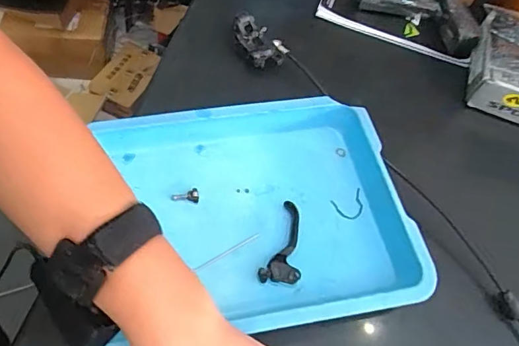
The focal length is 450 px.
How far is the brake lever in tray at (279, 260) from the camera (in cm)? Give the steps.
Opposite edges: (286, 201), (286, 284)
Real size ≈ 8.3 cm
Size in pixels = 284 − 201 = 83 px
Distance = focal length × real size / size in pixels = 450 × 8.3 / 83 = 45.0 cm
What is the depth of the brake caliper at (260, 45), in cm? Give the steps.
Opposite edges: (234, 18), (283, 61)
Real size ≈ 8.1 cm
Size in pixels = √((283 − 234)² + (61 − 18)²) = 65 px
Distance = focal length × real size / size in pixels = 450 × 8.1 / 65 = 56.1 cm
